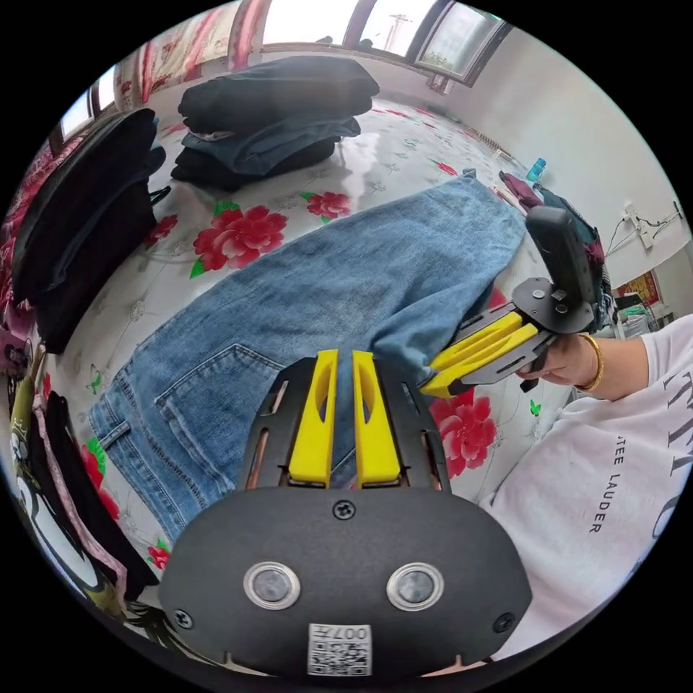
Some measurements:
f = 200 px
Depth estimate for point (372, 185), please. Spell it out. thirty-five centimetres
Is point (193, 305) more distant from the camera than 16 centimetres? yes
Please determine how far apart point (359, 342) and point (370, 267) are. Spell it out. twelve centimetres
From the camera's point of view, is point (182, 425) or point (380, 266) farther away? point (380, 266)
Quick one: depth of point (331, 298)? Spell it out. twenty-five centimetres
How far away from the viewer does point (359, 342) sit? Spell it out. twenty-four centimetres
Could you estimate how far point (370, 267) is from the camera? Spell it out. twenty-seven centimetres
